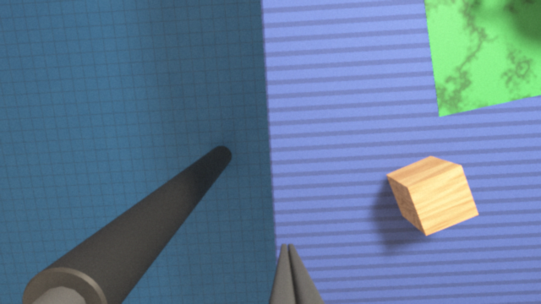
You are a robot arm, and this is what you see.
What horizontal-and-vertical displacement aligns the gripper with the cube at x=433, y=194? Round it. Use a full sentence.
For the TCP to aim directly at the cube at x=433, y=194, the required in-plane correction is 13cm right and 0cm up.
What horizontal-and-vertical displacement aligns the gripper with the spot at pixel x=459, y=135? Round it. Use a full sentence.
For the TCP to aim directly at the spot at pixel x=459, y=135, the required in-plane correction is 18cm right and 5cm up.
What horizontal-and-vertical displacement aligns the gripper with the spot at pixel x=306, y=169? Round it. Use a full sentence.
For the TCP to aim directly at the spot at pixel x=306, y=169, the required in-plane correction is 3cm right and 1cm up.
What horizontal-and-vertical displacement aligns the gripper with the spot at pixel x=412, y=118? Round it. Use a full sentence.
For the TCP to aim directly at the spot at pixel x=412, y=118, the required in-plane correction is 13cm right and 7cm up.
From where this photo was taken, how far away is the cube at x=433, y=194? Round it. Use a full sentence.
From the viewpoint of this photo, the cube at x=433, y=194 is 25cm away.
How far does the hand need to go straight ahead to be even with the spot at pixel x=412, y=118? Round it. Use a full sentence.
The approach-axis offset between the TCP and the spot at pixel x=412, y=118 is 14cm.
